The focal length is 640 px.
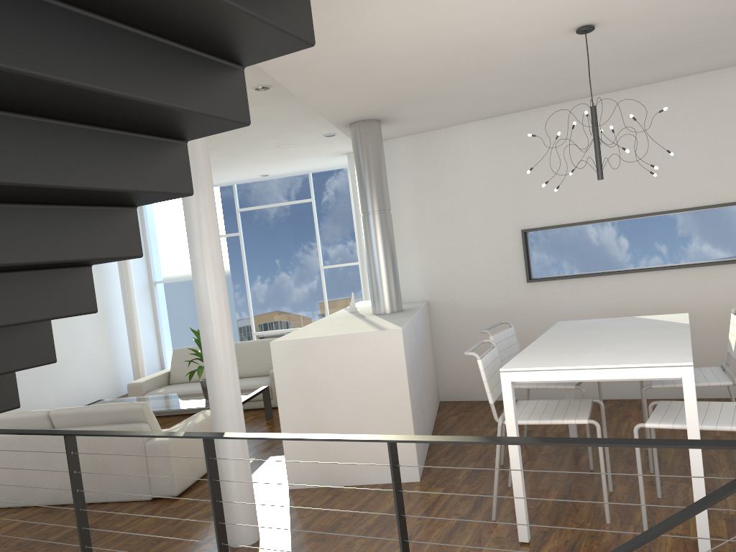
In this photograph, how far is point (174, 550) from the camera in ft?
9.70

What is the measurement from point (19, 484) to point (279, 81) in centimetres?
284

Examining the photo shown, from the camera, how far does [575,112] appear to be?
4610 millimetres

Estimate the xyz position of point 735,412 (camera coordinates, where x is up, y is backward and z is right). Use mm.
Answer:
(-481, -2549, 1471)

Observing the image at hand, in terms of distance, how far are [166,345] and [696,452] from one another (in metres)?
7.31

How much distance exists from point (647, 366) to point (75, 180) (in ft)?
6.50

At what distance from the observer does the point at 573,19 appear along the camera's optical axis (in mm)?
2888

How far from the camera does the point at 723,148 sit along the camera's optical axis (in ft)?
13.9

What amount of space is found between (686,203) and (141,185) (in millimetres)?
3820

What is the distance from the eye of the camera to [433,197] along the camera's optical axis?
5.15 m

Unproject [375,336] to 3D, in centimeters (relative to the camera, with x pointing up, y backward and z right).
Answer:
(-24, -346, 4)

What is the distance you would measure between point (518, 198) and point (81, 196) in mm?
3692

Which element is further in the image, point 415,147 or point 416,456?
point 415,147

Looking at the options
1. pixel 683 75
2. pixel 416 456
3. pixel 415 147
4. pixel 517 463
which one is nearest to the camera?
pixel 517 463

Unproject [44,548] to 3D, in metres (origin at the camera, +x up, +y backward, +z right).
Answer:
(-1.27, -3.18, -1.61)

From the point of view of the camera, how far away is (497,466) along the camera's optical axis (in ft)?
9.29

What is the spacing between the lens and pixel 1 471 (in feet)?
12.7

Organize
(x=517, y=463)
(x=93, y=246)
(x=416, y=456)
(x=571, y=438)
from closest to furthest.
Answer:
(x=571, y=438) < (x=93, y=246) < (x=517, y=463) < (x=416, y=456)

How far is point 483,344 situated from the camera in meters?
5.08

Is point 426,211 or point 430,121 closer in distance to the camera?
point 430,121

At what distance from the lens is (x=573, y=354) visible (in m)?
2.69

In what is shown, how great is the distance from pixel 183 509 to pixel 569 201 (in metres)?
3.33

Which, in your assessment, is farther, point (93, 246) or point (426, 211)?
point (426, 211)
